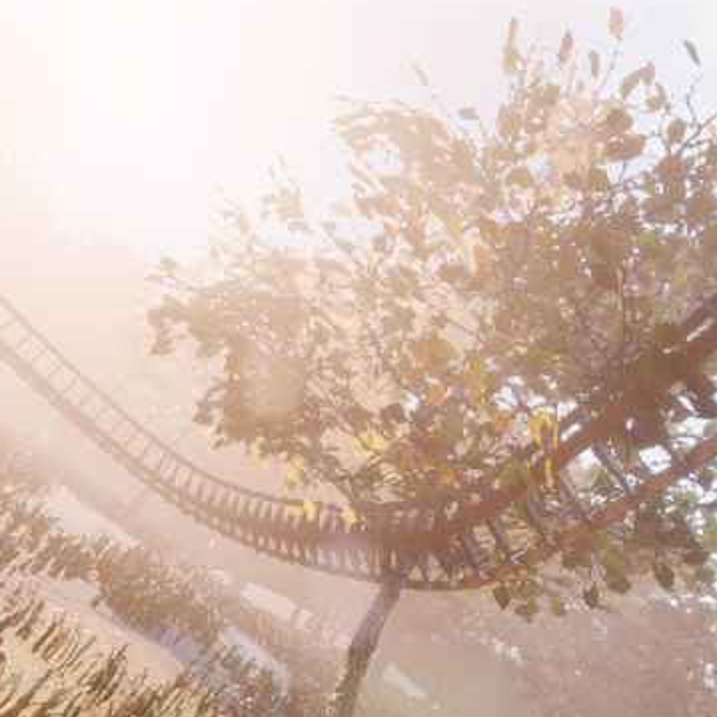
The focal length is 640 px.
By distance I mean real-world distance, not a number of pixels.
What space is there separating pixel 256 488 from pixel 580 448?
165 ft

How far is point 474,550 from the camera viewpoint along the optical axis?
534 inches

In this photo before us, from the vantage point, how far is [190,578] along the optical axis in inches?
1559

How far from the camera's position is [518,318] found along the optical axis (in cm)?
1386

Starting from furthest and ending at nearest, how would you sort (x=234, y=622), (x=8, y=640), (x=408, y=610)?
(x=408, y=610), (x=234, y=622), (x=8, y=640)

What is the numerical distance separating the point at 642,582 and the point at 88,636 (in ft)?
246

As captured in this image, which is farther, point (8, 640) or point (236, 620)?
point (236, 620)

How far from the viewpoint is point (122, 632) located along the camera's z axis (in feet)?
56.7

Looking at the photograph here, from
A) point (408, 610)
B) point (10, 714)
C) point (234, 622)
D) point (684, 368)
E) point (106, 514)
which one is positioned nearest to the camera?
point (10, 714)

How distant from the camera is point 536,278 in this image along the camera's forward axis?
13.2 metres

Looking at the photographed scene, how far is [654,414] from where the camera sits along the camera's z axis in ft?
36.0

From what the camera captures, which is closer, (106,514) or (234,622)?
(234,622)

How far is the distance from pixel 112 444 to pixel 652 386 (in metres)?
23.9

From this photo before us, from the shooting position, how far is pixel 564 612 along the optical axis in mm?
19655

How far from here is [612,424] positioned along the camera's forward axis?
36.9 ft

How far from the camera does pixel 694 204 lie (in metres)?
16.1

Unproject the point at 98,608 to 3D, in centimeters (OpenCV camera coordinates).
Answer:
(-791, 761, 1779)

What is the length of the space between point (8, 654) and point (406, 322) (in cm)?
1056

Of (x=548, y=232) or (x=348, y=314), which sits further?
(x=348, y=314)

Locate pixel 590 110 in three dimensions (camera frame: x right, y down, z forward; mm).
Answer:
(6095, -6360, 19303)

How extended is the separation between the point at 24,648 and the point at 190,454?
64.7 m

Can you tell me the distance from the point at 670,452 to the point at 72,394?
7746cm

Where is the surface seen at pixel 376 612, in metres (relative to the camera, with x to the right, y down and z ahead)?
(0.43, 6.41, 15.23)
